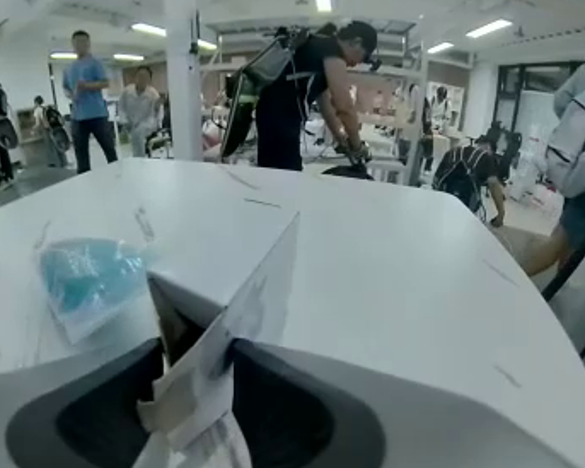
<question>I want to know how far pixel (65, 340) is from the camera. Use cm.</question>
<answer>11.5</answer>
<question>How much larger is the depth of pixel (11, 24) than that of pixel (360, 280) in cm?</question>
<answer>130.6</answer>
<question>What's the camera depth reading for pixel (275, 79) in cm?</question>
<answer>107.6</answer>
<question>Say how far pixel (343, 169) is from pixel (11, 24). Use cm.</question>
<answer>493.3</answer>
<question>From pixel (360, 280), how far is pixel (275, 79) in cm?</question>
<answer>112.6</answer>
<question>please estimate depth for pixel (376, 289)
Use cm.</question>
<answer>21.9</answer>
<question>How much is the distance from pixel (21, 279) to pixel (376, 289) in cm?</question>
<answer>30.5</answer>
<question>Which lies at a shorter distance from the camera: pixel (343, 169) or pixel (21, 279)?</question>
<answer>pixel (21, 279)</answer>
